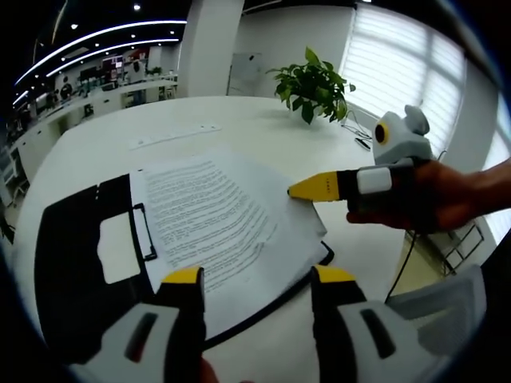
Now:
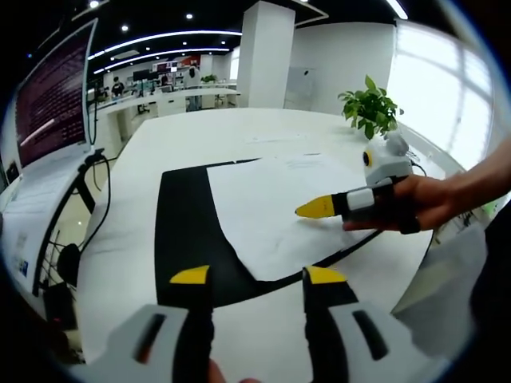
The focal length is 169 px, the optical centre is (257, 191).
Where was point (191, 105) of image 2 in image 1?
[134, 101]
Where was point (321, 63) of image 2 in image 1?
[268, 47]
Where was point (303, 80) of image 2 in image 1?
[248, 65]
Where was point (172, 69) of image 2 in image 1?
[117, 64]
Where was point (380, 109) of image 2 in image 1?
[322, 85]
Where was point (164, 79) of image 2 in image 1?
[108, 76]
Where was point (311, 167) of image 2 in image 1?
[185, 177]
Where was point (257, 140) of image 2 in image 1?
[141, 143]
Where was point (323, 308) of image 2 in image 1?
on the gripper
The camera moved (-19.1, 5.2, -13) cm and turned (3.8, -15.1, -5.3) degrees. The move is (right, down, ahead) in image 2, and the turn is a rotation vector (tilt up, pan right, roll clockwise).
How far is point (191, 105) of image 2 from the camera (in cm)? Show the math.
Same point in image 1: (134, 101)
Lens distortion: too large to triangulate
Depth ≈ 392.1 cm
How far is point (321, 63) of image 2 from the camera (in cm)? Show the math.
Same point in image 1: (268, 47)
Lens distortion: too large to triangulate
Depth ≈ 224.9 cm
